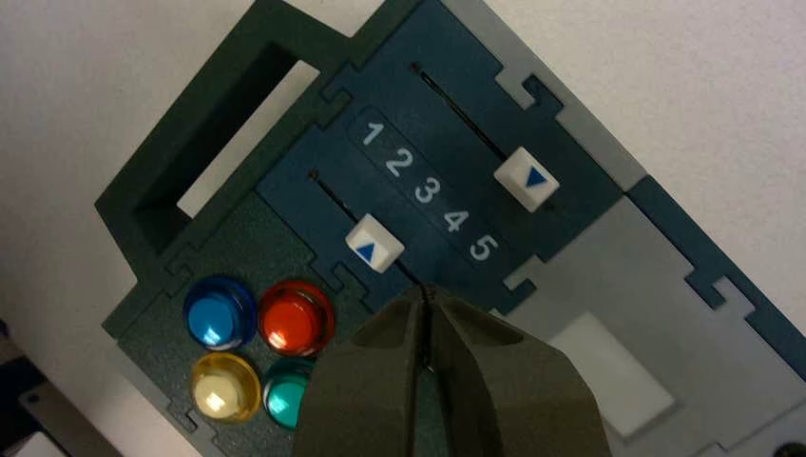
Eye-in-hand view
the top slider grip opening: 1.9 centimetres
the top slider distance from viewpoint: 13.2 centimetres
